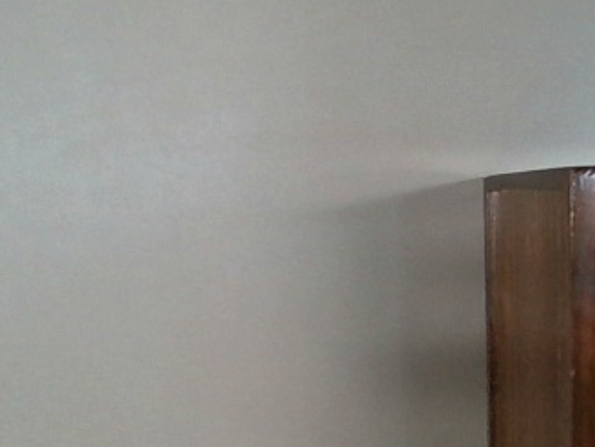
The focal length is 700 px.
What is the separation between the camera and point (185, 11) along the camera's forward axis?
59.2cm

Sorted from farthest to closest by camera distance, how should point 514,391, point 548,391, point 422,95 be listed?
point 422,95 > point 514,391 > point 548,391

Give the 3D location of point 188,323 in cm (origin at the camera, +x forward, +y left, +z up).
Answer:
(60.0, 9.3, -8.6)

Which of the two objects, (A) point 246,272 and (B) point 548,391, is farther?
(A) point 246,272

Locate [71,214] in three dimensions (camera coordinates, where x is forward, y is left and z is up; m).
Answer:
(0.601, 0.191, 0.007)

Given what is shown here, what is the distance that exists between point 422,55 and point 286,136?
5.12 inches

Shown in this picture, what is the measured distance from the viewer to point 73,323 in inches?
23.77

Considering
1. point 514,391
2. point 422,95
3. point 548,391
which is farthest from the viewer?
point 422,95

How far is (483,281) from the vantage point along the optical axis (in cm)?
58.9

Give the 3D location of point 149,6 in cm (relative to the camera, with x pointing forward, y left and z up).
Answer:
(59.3, 12.1, 17.7)

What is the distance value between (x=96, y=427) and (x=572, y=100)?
1.615ft

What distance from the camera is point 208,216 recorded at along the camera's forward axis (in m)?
0.597

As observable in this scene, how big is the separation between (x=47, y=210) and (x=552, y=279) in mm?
412

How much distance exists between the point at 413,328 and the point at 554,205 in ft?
0.716

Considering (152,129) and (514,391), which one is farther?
(152,129)

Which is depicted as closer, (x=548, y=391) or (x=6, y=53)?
(x=548, y=391)

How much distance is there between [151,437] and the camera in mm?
604

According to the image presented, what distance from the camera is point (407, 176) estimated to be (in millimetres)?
589

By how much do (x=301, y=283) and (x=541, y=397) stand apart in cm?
22.9

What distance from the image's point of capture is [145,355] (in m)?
0.602

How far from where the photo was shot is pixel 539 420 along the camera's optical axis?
0.442 m

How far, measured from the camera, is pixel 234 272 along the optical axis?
0.597 metres

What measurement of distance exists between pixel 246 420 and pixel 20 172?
285 millimetres
